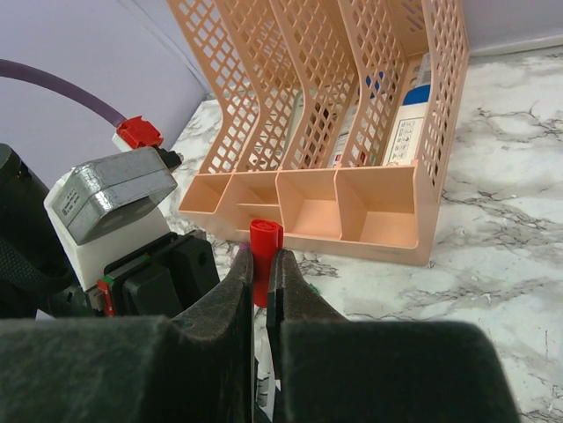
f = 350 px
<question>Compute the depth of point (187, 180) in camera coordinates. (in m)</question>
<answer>The depth is 0.703 metres.</answer>
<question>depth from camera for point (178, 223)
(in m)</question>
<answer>Estimated at 0.639 metres.</answer>
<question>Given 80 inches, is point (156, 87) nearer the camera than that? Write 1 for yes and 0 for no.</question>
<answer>1</answer>
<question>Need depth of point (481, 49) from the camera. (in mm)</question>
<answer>458 millimetres.</answer>
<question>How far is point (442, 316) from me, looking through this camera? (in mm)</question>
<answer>The camera is 321 millimetres from point (442, 316).</answer>
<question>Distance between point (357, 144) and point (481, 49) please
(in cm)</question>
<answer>Roughly 23.6 centimetres.</answer>
